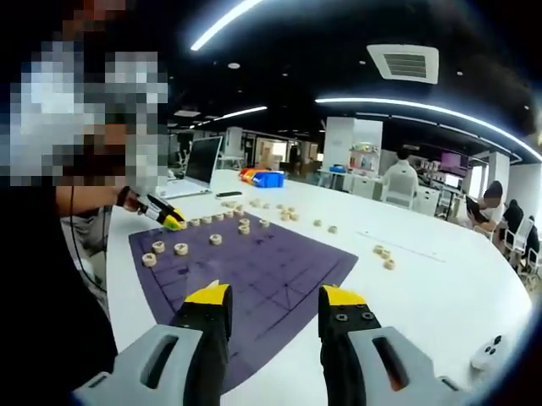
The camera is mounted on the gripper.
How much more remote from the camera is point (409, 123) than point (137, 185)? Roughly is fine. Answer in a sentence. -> Point (409, 123) is 11 ft farther back.
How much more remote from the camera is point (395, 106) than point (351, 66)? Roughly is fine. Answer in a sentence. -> Point (395, 106) is 4 ft farther back.
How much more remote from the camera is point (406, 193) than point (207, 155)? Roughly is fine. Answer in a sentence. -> Point (406, 193) is 4 ft farther back.
